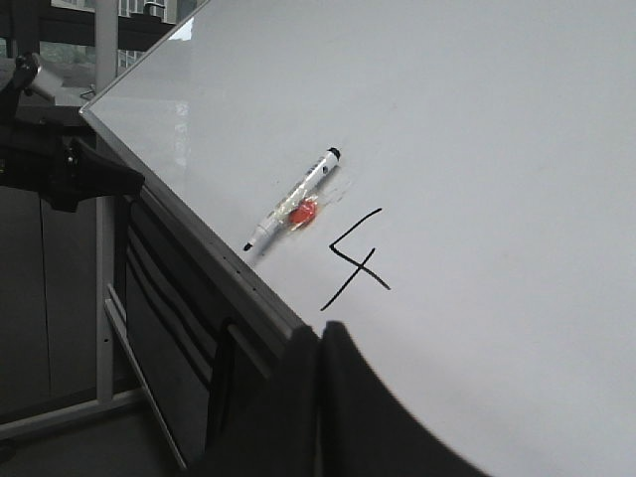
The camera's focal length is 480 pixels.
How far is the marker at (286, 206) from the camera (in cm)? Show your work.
Actual span ≈ 12.9 cm
Endpoints: (246, 250), (338, 151)
Apparent span = √((338 - 246)² + (250 - 151)²) = 135 px
Distance = focal length × actual span / apparent span = 480 × 12.9 / 135 = 45.9 cm
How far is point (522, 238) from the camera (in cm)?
33.4
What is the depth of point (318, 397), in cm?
8.6
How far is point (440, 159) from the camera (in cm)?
41.4
